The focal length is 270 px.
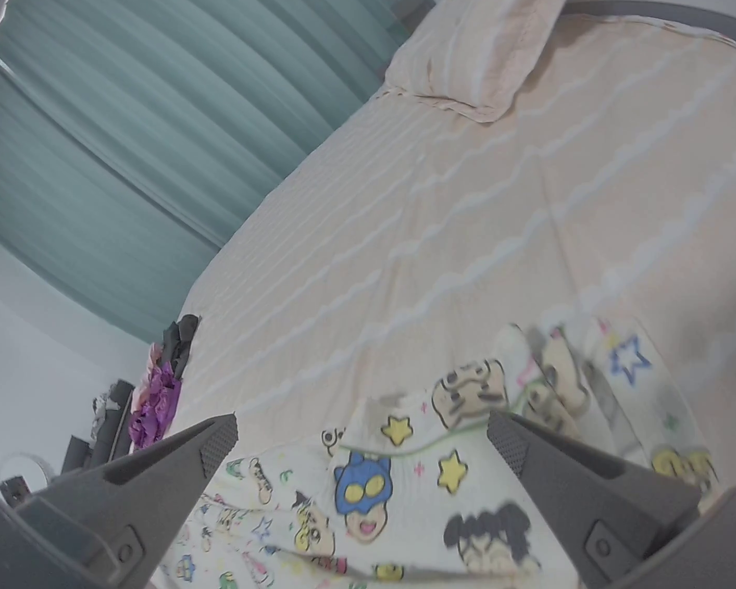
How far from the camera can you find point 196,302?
1.11 meters

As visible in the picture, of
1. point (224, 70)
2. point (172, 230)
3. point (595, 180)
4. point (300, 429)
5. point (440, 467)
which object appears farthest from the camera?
point (172, 230)

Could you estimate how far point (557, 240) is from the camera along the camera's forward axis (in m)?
0.17

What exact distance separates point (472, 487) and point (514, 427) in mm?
65

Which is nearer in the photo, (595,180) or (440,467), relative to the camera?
(440,467)

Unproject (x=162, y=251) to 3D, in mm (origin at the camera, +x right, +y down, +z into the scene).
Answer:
(-1442, -296, 1587)

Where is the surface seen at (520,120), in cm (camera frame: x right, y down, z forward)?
(18.6, -20.7, 26.4)

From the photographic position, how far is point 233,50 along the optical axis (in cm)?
92.4

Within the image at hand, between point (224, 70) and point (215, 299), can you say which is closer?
point (215, 299)

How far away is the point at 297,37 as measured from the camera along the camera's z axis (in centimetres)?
95.4

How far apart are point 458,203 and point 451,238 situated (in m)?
0.05

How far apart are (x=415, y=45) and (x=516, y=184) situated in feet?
2.07

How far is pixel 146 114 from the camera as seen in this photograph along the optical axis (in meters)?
1.01

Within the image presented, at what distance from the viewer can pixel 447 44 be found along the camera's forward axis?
0.34m

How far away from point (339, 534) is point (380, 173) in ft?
1.55

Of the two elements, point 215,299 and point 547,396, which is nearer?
point 547,396

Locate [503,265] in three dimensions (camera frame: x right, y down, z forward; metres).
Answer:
(0.105, -0.022, 0.196)

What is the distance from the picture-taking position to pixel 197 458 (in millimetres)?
64

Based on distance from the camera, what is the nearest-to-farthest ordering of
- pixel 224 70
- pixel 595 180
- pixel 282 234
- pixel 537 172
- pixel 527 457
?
pixel 527 457 < pixel 595 180 < pixel 537 172 < pixel 282 234 < pixel 224 70

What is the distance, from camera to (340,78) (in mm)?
1135

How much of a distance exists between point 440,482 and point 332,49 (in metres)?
1.60

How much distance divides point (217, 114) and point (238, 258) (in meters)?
0.89

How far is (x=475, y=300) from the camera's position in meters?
0.20
